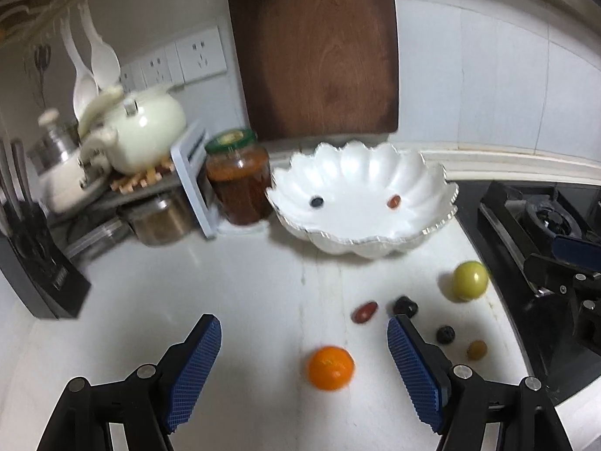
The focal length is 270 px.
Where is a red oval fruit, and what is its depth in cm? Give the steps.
Position in the image: (361, 316)
Endpoints: (353, 322), (376, 303)
Size in the image = √((376 - 353)² + (322 - 303)²) = 30 px
Real size ≈ 3.3 cm
Distance = focal length · real size / size in the image = 270 · 3.3 / 30 = 29.7 cm
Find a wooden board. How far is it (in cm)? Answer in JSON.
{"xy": [312, 16], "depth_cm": 30.6}
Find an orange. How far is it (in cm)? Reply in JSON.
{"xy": [329, 369], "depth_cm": 21.9}
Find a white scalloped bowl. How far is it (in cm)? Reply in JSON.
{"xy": [356, 180], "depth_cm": 48.3}
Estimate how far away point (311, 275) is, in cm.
34.9
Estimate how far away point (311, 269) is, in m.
0.357
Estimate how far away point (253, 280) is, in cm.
35.5
